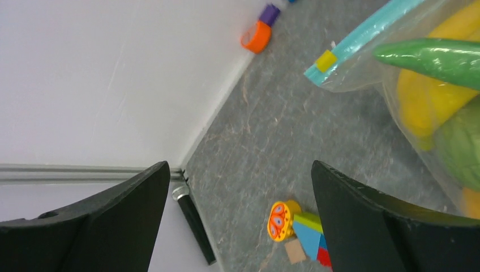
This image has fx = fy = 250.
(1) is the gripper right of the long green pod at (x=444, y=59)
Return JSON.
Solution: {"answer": false}
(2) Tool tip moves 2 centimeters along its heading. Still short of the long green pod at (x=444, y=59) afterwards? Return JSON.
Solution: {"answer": true}
